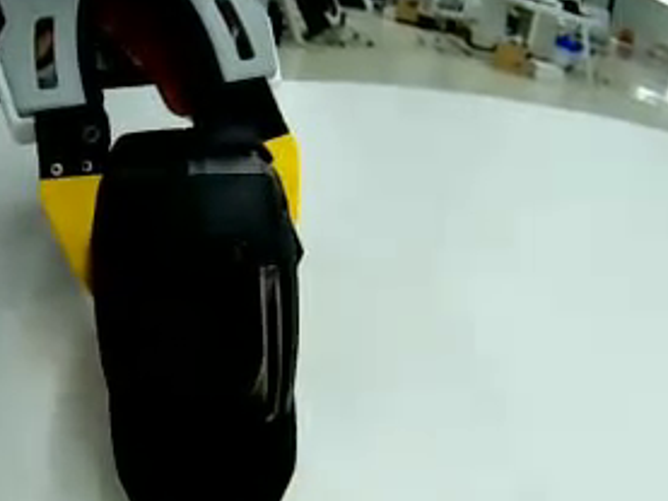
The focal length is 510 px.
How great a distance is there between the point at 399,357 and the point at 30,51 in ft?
0.590

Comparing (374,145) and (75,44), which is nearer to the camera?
(75,44)

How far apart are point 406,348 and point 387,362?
0.043 feet

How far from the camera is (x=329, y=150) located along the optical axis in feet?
1.250

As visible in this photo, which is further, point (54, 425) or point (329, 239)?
point (329, 239)

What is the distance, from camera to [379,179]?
1.139ft

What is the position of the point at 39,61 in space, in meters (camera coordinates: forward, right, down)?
(0.141, -0.094, -0.065)

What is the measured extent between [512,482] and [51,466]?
0.154 metres

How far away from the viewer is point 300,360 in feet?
0.649

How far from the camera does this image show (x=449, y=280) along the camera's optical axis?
25.4 centimetres

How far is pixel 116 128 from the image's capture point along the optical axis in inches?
15.38

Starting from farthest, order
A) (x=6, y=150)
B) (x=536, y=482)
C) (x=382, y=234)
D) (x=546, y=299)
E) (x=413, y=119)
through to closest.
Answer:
(x=413, y=119) → (x=6, y=150) → (x=382, y=234) → (x=546, y=299) → (x=536, y=482)

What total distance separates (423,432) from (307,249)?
122 mm

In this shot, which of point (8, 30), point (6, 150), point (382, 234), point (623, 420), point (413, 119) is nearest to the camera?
point (8, 30)

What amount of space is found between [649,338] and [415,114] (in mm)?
319

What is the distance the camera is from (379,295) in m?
0.238

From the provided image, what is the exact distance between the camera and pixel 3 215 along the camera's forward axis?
255mm

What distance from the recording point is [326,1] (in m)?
3.930

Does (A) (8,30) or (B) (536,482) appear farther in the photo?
(B) (536,482)

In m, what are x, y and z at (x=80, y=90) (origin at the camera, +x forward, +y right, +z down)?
(0.146, -0.080, -0.054)

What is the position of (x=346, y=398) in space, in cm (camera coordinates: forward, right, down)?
(18.3, 0.6, 5.4)

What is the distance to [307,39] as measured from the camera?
3.960 metres
